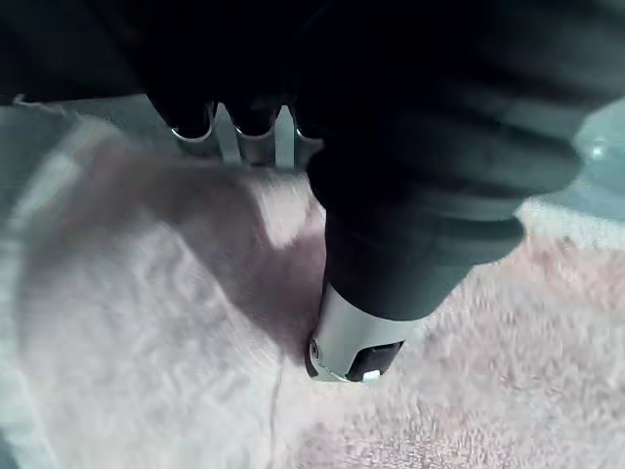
I'm trying to figure out if the spot at pixel (42, 217) or the spot at pixel (547, 21) is closer to the camera. Which?
The spot at pixel (547, 21).

Need depth of the spot at pixel (26, 195) from the camera.
148 mm.

Less than 26 mm from the camera: is that where the spot at pixel (461, 251) is? Write 1 for yes and 0 for no.
0

